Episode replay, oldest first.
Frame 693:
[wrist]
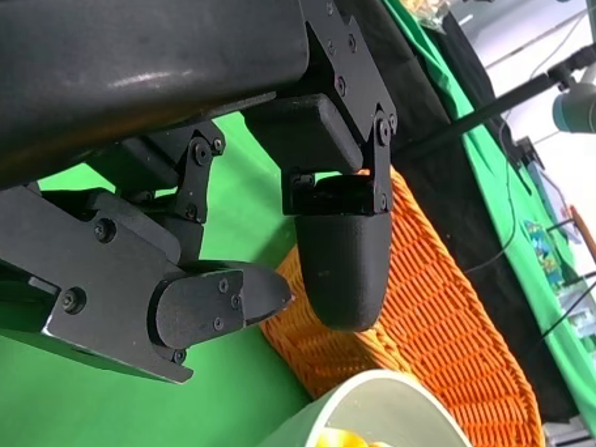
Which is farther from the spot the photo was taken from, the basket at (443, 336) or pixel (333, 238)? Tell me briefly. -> That's the basket at (443, 336).
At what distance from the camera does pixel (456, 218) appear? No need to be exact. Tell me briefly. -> About 87 cm from the camera.
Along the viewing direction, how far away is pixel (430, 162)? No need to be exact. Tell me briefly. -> I'd estimate 85 cm.
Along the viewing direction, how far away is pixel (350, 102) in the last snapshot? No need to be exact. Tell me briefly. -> Somewhere near 13 cm.
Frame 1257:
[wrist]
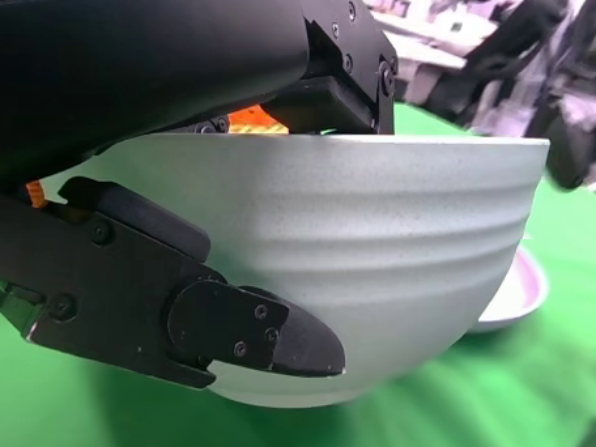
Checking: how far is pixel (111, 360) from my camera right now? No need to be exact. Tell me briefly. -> I'd estimate 10 cm.
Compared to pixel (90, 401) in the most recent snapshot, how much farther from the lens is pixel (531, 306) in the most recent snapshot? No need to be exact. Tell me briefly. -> 12 cm more distance.
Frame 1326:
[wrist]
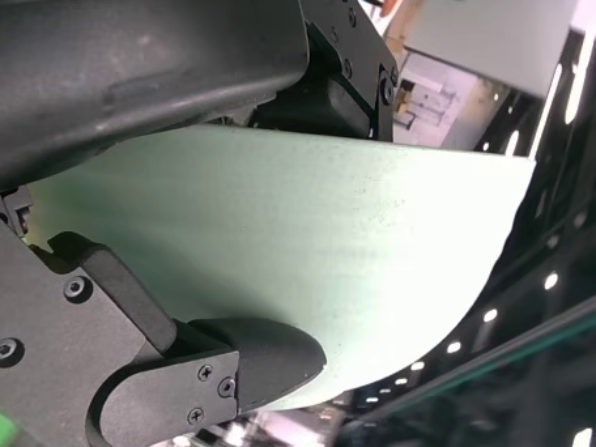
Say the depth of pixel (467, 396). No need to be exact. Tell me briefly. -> I'd say 598 cm.
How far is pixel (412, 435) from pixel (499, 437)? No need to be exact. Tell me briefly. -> Close to 179 cm.
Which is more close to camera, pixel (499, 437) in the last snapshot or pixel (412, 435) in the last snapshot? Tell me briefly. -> The nearer one is pixel (499, 437) in the last snapshot.
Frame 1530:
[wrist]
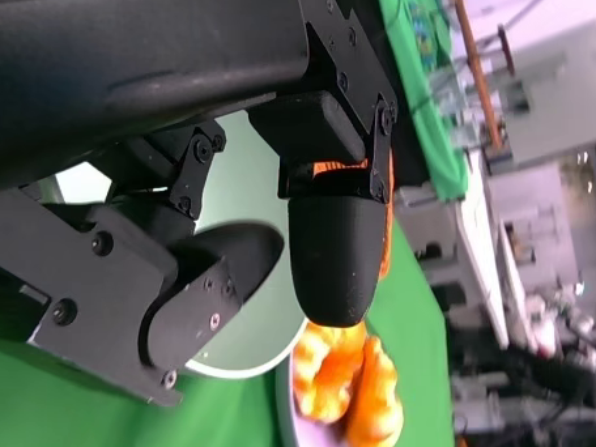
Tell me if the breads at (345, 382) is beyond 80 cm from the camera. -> No.
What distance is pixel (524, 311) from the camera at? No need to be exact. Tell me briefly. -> It's roughly 264 cm from the lens.
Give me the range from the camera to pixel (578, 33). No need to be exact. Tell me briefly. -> I'd say 159 cm.
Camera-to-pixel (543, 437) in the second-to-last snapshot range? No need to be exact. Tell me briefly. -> 452 cm or so.
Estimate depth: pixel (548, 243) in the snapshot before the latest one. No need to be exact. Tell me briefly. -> About 529 cm from the camera.
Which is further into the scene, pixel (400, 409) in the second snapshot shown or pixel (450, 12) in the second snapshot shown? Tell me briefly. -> It's pixel (450, 12) in the second snapshot shown.
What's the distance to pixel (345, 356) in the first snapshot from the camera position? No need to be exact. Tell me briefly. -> That's 29 cm.
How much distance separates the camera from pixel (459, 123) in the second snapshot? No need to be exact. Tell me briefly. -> Roughly 217 cm.
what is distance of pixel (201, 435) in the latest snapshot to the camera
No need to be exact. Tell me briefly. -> I'd say 33 cm.
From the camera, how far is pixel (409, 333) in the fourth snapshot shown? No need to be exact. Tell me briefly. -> 76 cm, roughly.
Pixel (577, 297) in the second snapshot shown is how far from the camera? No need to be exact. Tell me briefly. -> That's 42 cm.
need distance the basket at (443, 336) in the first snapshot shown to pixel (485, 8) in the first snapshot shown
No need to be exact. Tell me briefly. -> approx 132 cm
